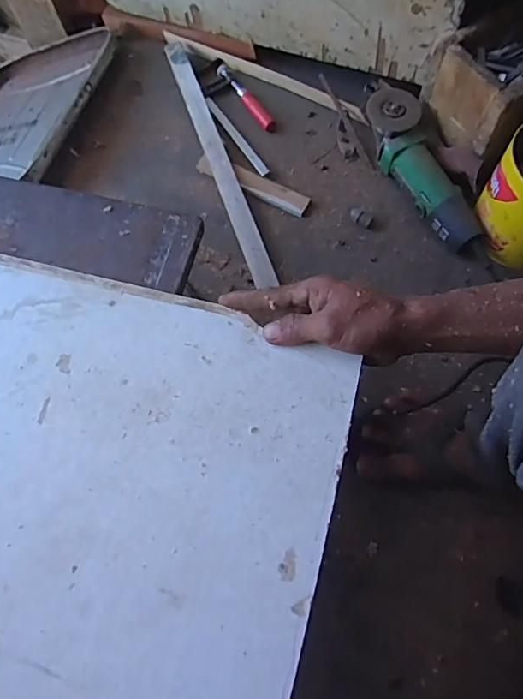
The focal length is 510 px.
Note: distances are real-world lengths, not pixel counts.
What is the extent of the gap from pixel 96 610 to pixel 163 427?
13.5 centimetres

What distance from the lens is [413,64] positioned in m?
0.75

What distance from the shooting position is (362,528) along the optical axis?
2.064 feet

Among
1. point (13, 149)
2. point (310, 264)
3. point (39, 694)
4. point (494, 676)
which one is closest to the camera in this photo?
point (39, 694)

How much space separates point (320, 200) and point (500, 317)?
0.44 meters

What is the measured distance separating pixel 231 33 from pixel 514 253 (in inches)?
22.85

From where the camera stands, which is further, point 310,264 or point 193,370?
point 310,264

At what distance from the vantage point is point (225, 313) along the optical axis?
455mm

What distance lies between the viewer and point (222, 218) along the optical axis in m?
0.76

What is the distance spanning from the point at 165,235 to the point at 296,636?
13.96 inches

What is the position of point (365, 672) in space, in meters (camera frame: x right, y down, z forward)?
(0.113, 0.343, 0.567)

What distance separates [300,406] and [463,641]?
1.208 feet

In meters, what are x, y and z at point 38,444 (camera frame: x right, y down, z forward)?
(-0.179, 0.075, 0.430)

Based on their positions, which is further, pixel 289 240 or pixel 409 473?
pixel 289 240

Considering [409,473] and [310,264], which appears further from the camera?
[310,264]

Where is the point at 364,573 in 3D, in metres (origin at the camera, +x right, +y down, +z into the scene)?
(0.121, 0.259, 0.608)

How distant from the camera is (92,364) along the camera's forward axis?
17.69 inches

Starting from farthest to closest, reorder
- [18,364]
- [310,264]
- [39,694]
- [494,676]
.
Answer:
1. [310,264]
2. [494,676]
3. [18,364]
4. [39,694]

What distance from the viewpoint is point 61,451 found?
1.400 feet

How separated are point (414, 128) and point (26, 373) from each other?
617 millimetres

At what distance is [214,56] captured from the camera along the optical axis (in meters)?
0.85

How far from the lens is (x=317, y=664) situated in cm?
56.5

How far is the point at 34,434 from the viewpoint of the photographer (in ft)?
1.42
